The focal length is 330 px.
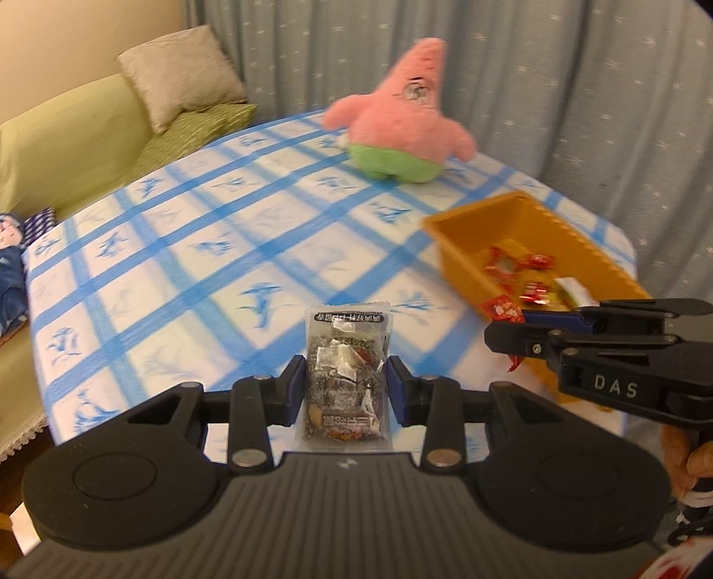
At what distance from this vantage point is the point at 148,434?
6.0 cm

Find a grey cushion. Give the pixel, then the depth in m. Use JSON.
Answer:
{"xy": [183, 76], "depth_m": 0.971}

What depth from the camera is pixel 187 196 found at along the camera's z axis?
48.4 centimetres

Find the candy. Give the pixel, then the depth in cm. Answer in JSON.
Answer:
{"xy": [504, 310], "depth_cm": 18.7}

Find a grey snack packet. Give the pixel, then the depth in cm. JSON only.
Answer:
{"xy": [346, 379], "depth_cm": 14.5}

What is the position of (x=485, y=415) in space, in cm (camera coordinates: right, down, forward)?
(4.1, 3.9, 8.6)

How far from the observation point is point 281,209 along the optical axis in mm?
468

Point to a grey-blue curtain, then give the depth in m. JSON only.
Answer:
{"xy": [557, 80], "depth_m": 0.468}

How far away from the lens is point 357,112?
18.41 inches

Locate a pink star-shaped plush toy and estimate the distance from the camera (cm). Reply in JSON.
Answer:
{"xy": [401, 120], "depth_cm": 44.3}

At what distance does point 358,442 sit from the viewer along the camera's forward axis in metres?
0.132

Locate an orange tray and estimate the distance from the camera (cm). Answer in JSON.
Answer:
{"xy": [450, 250], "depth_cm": 32.1}

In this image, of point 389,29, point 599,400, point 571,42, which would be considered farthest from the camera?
point 389,29

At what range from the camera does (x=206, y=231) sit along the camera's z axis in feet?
1.397

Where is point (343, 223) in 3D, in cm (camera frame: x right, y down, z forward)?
(-0.4, -8.0, 45.1)

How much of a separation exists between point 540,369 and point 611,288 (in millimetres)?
179

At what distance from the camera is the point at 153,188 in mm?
498

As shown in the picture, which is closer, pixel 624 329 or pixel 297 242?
pixel 624 329

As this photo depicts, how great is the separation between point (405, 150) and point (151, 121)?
1.131 meters

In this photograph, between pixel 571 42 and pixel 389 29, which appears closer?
pixel 571 42

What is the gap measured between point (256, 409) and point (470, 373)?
0.271 meters

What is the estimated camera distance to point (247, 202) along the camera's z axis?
0.476 m

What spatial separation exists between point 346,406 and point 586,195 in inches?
30.84
